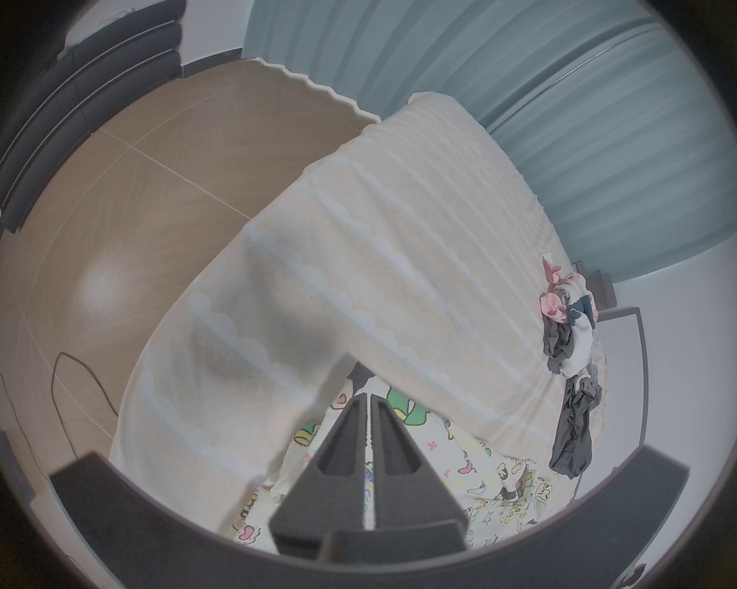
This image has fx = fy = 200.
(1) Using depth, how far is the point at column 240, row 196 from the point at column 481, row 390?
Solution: approx. 31.7 in
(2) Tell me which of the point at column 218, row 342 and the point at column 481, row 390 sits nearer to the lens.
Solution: the point at column 218, row 342
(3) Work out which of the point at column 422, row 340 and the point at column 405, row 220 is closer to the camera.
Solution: the point at column 422, row 340
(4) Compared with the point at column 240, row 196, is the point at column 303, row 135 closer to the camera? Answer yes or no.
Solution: no
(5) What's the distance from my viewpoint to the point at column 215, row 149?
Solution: approx. 21.3 in
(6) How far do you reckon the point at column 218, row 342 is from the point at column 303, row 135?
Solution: approx. 39.3 in
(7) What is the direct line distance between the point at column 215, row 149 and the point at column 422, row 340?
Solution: approx. 37.3 in
